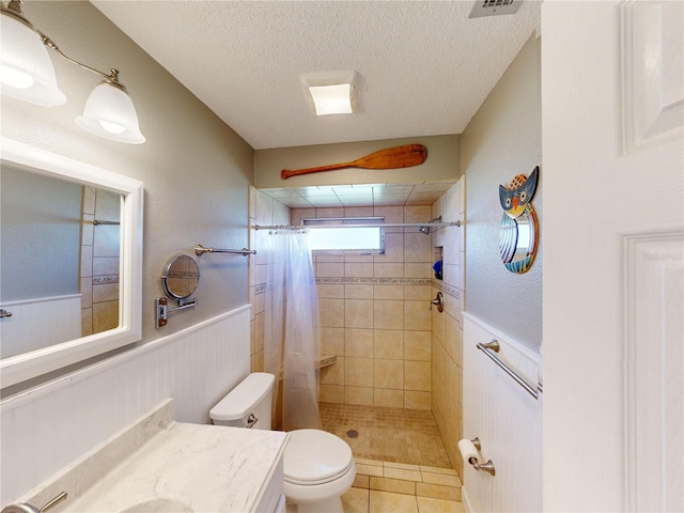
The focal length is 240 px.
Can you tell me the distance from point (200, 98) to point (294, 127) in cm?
50

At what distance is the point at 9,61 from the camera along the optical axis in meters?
0.50

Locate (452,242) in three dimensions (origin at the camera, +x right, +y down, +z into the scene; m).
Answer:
(0.80, -0.10, 1.72)

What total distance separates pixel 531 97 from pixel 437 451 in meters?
2.32

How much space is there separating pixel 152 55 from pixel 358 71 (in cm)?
84

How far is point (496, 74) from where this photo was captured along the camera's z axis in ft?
3.39

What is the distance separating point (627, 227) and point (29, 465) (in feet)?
4.38

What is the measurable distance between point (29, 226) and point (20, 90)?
0.33m

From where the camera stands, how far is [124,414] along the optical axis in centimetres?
84

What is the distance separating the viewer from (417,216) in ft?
7.70

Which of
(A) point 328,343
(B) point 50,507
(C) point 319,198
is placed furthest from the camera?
(A) point 328,343

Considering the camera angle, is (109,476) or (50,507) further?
(109,476)

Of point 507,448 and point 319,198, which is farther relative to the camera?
point 319,198

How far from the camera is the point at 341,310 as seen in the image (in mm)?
2480

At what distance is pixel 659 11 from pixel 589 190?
0.64 ft

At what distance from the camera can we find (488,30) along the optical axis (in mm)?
837

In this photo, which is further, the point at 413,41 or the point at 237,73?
the point at 237,73

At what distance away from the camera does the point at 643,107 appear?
0.28 meters

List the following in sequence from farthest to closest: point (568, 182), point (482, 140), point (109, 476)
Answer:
point (482, 140)
point (109, 476)
point (568, 182)

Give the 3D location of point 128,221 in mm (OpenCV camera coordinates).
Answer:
(-778, -127, 867)

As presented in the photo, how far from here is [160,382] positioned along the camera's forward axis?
38.8 inches

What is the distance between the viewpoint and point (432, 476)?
5.15ft

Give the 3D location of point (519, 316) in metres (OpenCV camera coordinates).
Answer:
(0.68, 0.23, 0.91)
